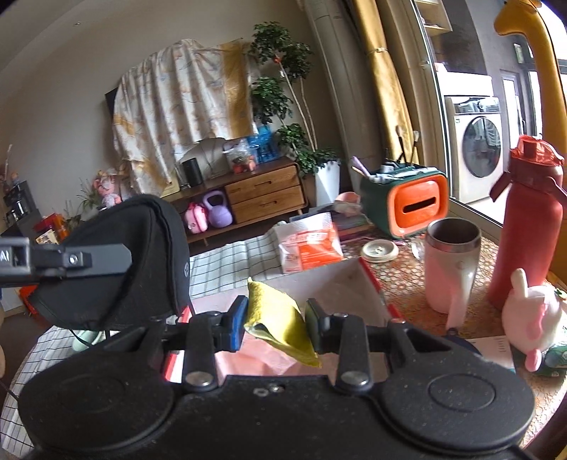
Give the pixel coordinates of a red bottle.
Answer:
[524,222]

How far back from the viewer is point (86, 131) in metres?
1.696

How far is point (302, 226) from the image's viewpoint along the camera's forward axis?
0.558 m

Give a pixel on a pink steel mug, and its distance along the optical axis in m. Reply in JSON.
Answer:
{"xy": [452, 262], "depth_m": 0.294}

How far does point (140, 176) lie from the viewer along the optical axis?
6.009 ft

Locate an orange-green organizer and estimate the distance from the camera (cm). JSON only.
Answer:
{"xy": [404, 201], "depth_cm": 52.6}

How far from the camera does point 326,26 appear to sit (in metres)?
1.318

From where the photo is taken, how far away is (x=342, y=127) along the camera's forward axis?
1.723 m

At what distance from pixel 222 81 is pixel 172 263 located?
1963 millimetres

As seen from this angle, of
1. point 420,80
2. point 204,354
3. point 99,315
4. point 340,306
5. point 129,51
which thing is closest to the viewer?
point 204,354

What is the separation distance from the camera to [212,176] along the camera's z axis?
6.763 feet

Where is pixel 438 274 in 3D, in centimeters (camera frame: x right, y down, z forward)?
(22.3, 4.7, 31.8)

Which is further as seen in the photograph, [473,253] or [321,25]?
[321,25]

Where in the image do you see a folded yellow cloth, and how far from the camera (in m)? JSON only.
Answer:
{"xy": [279, 318], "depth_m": 0.115}

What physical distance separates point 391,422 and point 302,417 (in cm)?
1.9

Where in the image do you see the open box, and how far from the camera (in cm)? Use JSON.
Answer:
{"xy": [368, 283], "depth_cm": 34.9}

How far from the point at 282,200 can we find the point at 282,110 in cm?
65.1

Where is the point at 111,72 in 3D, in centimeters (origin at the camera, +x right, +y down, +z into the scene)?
(-139.2, -140.9, 152.2)

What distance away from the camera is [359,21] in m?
1.157

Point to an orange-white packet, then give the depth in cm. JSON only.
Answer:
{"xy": [308, 243], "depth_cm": 54.7}

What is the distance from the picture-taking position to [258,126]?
1.810 metres

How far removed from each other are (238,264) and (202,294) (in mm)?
131

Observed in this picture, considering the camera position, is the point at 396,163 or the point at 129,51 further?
the point at 129,51
